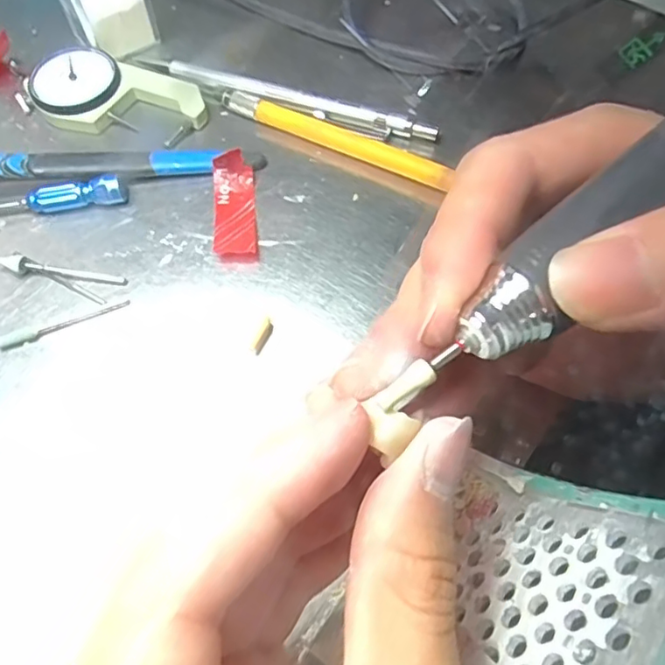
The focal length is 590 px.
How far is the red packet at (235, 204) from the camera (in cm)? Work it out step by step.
Edges: (236, 148), (236, 261)
Physical size ≈ 4.3 cm
Size in pixels = 261 − 148 = 113 px
Distance from the camera = focal length × physical size / size in pixels = 590 × 4.3 / 113 = 22.5 cm
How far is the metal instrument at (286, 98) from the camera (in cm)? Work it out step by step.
Edges: (138, 63), (437, 139)
Physical size ≈ 13.3 cm
Size in pixels = √((437 − 138)² + (139 − 63)²) = 309 px
Distance from the camera = focal length × physical size / size in pixels = 590 × 13.3 / 309 = 25.4 cm
